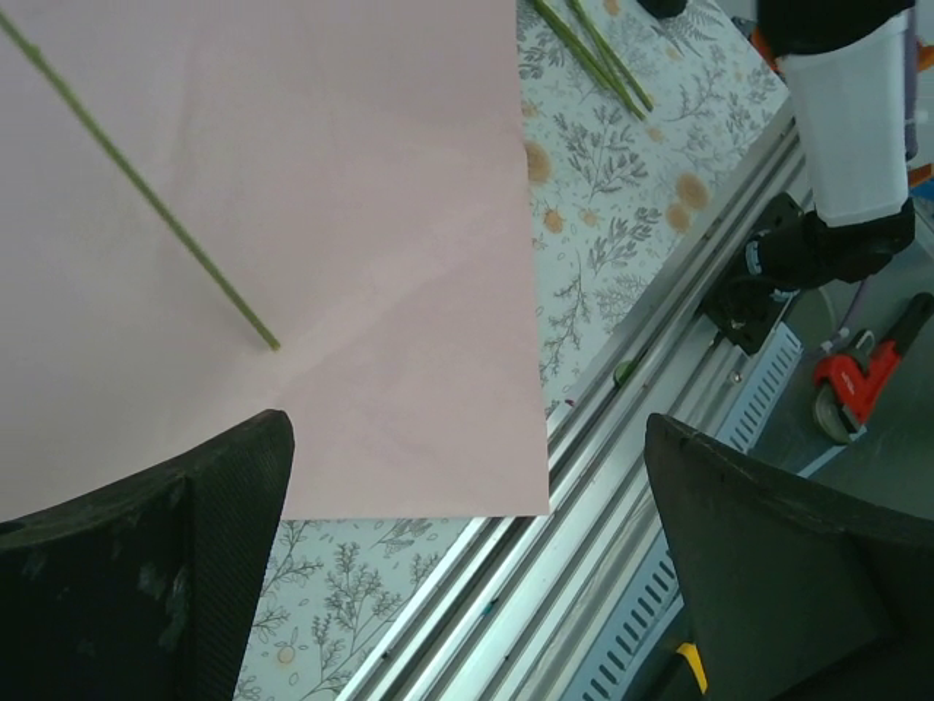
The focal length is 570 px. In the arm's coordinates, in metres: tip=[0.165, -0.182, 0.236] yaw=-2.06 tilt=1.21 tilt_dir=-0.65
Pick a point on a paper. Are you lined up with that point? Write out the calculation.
Paper: pixel (332, 142)
Going straight down, the gripper lands at: (329, 485)
Offset right in the picture ≈ -0.016 m
Offset up in the picture ≈ 0.242 m
Picture right, in the arm's axes = (cos(yaw), sin(yaw)) = (cos(-2.06), sin(-2.06)) = (-0.470, -0.883)
Picture up, in the arm's axes = (-sin(yaw), cos(yaw)) = (0.883, -0.470)
Move = offset right × picture right + offset up × picture up = -0.016 × (-0.470, -0.883) + 0.242 × (0.883, -0.470) = (0.221, -0.100) m
New position = tip + move = (0.165, -0.182) + (0.221, -0.100) = (0.386, -0.282) m
Distance to move = √(0.221² + (-0.100)²) = 0.243 m
Lined up (within 0.02 m)? 0.243 ≥ 0.02, so no
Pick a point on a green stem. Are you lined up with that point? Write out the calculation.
Green stem: pixel (31, 51)
Going straight down, the gripper lands at: (329, 485)
Offset right in the picture ≈ -0.199 m
Offset up in the picture ≈ 0.248 m
Picture right, in the arm's axes = (cos(yaw), sin(yaw)) = (cos(-2.06), sin(-2.06)) = (-0.470, -0.883)
Picture up, in the arm's axes = (-sin(yaw), cos(yaw)) = (0.883, -0.470)
Move = offset right × picture right + offset up × picture up = -0.199 × (-0.470, -0.883) + 0.248 × (0.883, -0.470) = (0.313, 0.059) m
New position = tip + move = (0.165, -0.182) + (0.313, 0.059) = (0.478, -0.123) m
Distance to move = √(0.313² + 0.059²) = 0.319 m
Lined up (within 0.02 m)? 0.319 ≥ 0.02, so no
